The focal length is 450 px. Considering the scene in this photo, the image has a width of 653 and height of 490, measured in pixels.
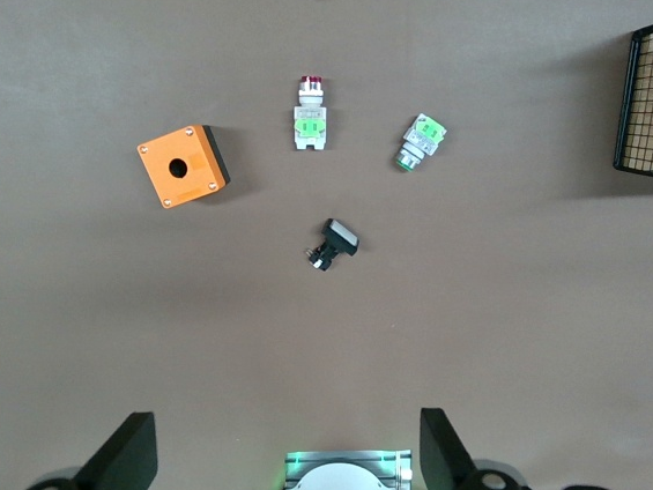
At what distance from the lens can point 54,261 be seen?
605 millimetres

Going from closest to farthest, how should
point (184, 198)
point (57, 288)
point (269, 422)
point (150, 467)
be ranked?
point (150, 467) < point (184, 198) < point (57, 288) < point (269, 422)

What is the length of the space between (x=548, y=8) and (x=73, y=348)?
761 millimetres

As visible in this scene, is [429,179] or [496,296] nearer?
[429,179]

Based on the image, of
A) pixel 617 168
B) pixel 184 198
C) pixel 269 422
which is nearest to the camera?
pixel 184 198

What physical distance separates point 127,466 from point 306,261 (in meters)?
0.477

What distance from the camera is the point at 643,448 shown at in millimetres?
676

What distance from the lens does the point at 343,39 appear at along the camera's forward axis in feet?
1.714

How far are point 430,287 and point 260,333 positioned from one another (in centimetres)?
24.5

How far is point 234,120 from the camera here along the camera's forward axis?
21.65 inches

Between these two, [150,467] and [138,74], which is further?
[138,74]

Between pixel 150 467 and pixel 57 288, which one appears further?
pixel 57 288

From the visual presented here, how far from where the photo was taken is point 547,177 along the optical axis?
564 millimetres

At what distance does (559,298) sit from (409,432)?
0.293 metres

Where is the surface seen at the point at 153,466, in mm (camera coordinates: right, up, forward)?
(-58, -74, 146)

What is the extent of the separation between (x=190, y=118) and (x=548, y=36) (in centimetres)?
43.3

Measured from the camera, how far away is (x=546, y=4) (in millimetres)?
509

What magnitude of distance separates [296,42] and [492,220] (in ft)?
1.075

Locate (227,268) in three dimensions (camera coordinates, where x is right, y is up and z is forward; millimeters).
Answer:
(-135, -32, 604)

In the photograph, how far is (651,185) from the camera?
565 mm

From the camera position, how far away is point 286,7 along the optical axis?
514 mm

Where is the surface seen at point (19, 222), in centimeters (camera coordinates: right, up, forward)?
(-41.3, 3.0, 59.0)

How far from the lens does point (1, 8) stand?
51.7 centimetres
